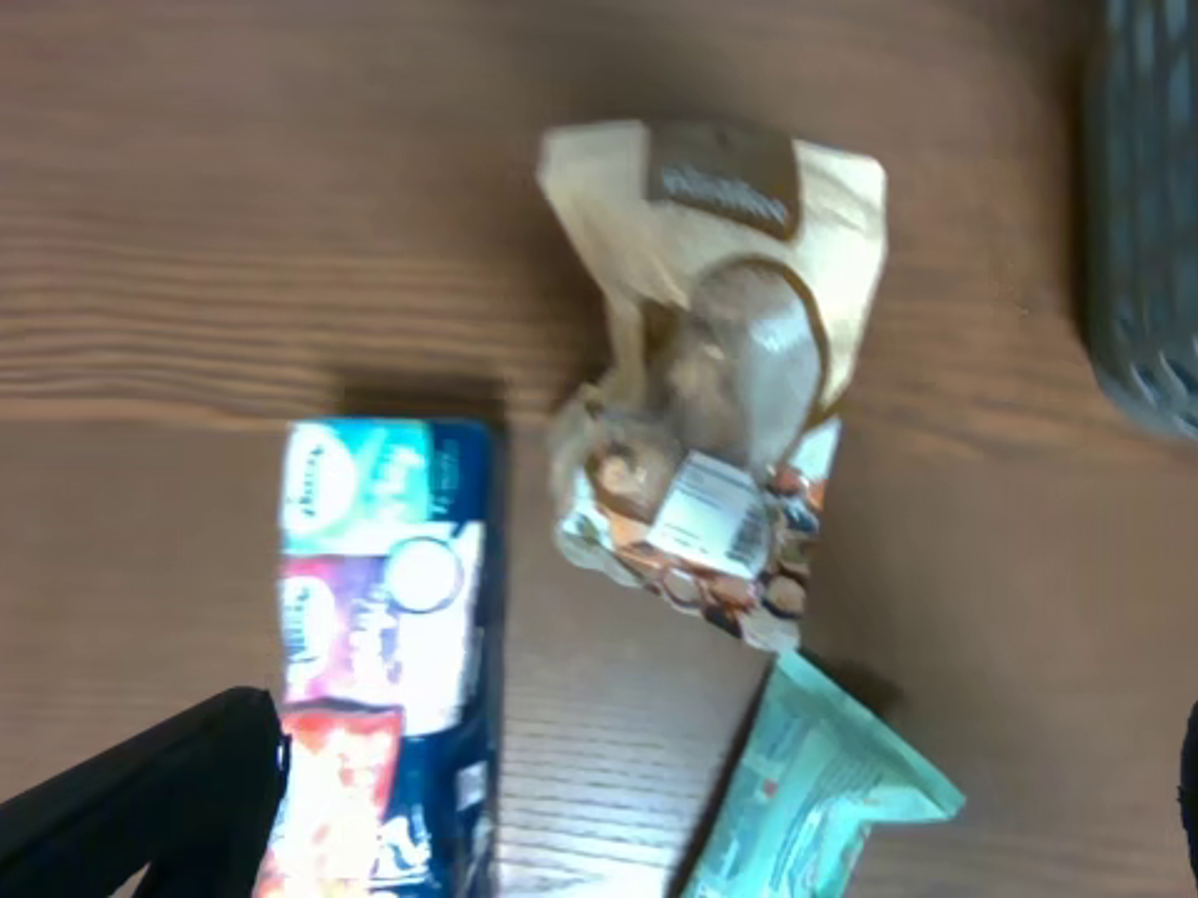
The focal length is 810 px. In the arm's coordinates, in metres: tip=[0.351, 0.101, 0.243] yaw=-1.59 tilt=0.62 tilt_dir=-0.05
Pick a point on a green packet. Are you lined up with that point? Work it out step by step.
Green packet: at (832, 777)
Where the gripper would land if it went straight down: (649, 626)
Gap right in the image ≈ 0.068 m
Gap up in the image ≈ -0.052 m
Image right, in the arm's axes = (cos(yaw), sin(yaw)) = (cos(-1.59), sin(-1.59)) = (-0.019, -1.000)
Image up, in the arm's axes = (-sin(yaw), cos(yaw)) = (1.000, -0.019)
Move = gap right · image right + gap up · image up = 0.068 · (-0.019, -1.000) + (-0.052) · (1.000, -0.019) = (-0.053, -0.067) m
Target = tip + move = (0.351, 0.101) + (-0.053, -0.067) = (0.298, 0.034) m
Distance to move = √((-0.053)² + (-0.067)²) = 0.085 m
Lined up (within 0.02 m)? 0.085 ≥ 0.02, so no
